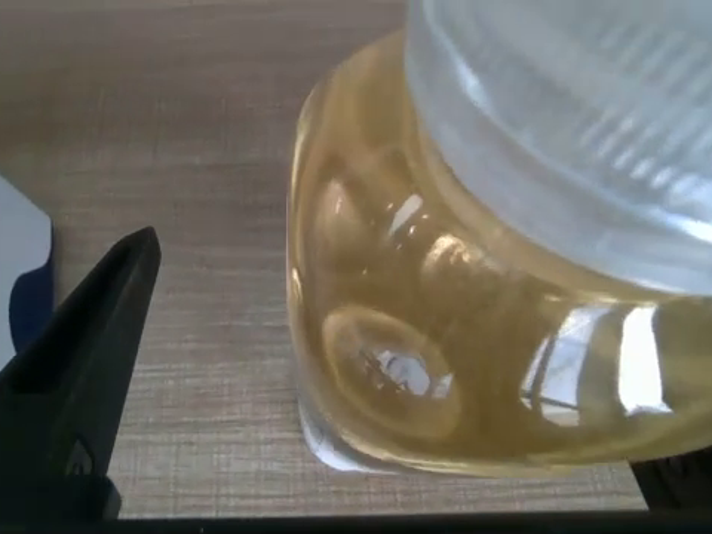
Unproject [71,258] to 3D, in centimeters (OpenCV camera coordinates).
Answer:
(-12.6, -0.4, 20.1)

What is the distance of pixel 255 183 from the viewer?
23.2 cm

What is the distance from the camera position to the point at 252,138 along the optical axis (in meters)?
0.24

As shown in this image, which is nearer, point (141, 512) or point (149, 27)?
point (141, 512)

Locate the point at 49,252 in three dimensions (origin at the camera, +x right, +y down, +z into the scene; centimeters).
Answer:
(-13.0, -0.6, 19.1)

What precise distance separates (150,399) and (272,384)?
4.8 centimetres

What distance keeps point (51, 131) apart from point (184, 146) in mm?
70

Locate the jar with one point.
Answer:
(459, 341)

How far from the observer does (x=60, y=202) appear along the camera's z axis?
0.698ft

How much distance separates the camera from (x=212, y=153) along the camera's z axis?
237 millimetres

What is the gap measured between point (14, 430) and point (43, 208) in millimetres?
180

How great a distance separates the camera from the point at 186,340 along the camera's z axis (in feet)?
0.64

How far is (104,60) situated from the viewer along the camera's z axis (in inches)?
10.13

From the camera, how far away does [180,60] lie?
0.863 ft

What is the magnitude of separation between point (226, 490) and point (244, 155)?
0.15 metres

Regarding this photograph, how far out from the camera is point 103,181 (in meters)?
0.22
